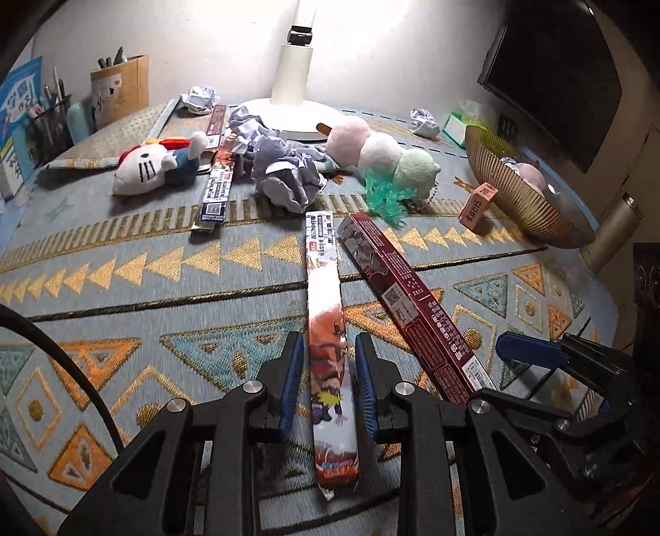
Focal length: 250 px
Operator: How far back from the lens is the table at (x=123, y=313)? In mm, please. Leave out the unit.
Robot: 112
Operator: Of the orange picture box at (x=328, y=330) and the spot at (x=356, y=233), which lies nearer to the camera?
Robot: orange picture box at (x=328, y=330)
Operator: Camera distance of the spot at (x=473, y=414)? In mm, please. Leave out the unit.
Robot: 61
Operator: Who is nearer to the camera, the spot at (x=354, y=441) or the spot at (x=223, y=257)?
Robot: spot at (x=354, y=441)
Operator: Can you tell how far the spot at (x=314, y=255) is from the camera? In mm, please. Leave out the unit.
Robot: 145
